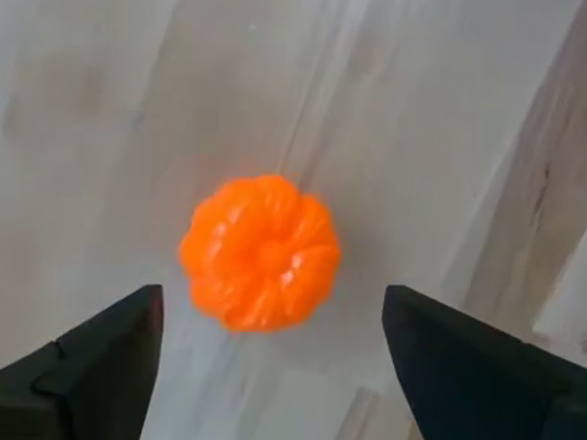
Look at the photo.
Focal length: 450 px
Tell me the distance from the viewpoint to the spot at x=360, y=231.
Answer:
Looks like 18.5 cm.
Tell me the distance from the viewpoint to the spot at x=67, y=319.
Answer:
Looks like 17.5 cm.
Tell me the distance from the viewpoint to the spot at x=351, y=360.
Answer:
Looks like 19.4 cm.
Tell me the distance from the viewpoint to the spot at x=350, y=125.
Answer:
Looks like 17.6 cm.
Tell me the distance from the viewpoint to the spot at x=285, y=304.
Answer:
Looks like 15.4 cm.
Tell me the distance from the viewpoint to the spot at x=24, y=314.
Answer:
Looks like 17.2 cm.
